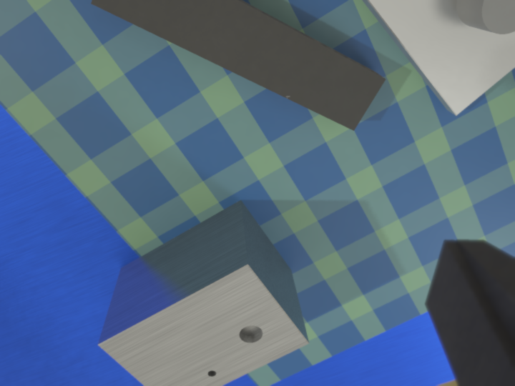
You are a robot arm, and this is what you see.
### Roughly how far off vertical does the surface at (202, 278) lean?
0°

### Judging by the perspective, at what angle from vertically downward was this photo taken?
28°

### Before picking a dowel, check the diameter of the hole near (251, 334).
1.2cm

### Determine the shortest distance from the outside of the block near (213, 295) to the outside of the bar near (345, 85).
6.8cm

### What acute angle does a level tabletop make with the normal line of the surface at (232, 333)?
90°

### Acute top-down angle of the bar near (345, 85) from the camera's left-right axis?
27°

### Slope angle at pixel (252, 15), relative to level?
0°

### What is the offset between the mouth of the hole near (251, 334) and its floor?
0.5cm

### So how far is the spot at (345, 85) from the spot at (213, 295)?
12.1cm

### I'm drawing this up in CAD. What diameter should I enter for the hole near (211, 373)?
0.5cm

